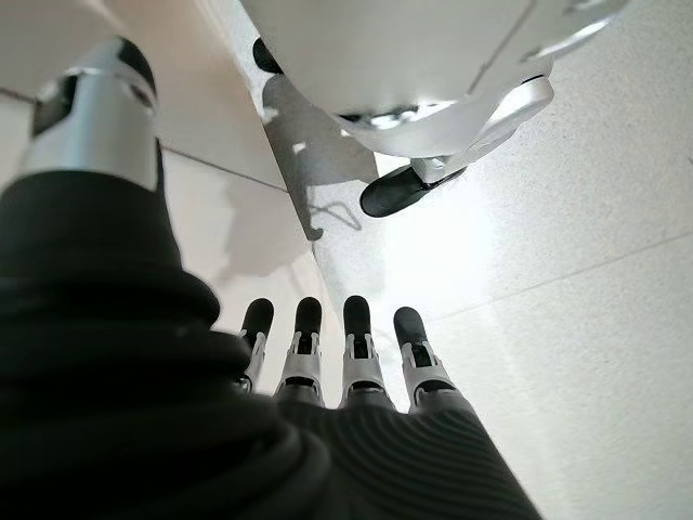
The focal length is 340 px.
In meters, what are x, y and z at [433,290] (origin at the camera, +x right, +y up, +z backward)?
(0.180, -0.085, -0.562)

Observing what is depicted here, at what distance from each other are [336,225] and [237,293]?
0.352 m

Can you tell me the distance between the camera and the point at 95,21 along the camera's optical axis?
19.3 centimetres

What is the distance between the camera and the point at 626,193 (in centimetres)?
51.9

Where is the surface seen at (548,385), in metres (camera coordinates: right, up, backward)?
(0.357, -0.233, -0.556)

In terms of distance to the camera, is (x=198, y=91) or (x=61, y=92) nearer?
(x=61, y=92)

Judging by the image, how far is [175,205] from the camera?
0.659 ft

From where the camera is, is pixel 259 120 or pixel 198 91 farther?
pixel 259 120

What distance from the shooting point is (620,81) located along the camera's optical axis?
0.506 m

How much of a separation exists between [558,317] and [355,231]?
1.125 ft

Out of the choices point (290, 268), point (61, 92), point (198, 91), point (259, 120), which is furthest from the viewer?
point (259, 120)

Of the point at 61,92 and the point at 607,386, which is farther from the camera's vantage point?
the point at 607,386

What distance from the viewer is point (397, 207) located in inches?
21.16

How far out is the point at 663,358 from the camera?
53.4 centimetres

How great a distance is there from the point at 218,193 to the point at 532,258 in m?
0.497

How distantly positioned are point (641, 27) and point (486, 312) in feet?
1.528

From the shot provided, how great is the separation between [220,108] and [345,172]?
26.4cm

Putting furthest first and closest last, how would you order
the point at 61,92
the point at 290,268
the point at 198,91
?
1. the point at 290,268
2. the point at 198,91
3. the point at 61,92

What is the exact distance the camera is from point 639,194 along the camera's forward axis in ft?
1.696

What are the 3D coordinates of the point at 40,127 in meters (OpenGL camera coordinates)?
(-0.050, 0.020, -0.061)

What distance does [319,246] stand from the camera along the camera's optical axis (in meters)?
0.577

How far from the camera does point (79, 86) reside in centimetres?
6.6

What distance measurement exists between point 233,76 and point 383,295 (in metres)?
0.394
